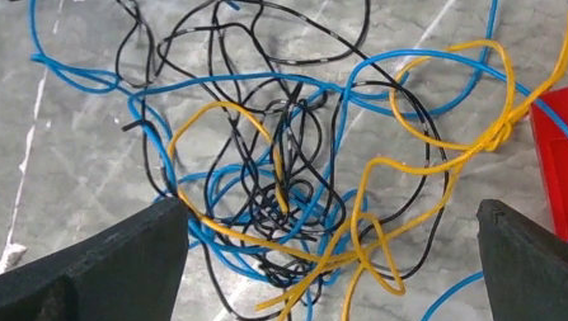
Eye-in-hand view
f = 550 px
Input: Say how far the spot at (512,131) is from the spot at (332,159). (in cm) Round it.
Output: 7 cm
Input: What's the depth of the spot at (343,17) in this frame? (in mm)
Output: 218 mm
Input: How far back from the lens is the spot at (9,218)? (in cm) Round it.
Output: 28 cm
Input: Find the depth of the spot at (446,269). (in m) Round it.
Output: 0.21 m
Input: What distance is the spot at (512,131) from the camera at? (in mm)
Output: 197 mm
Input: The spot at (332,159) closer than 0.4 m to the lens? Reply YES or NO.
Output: YES
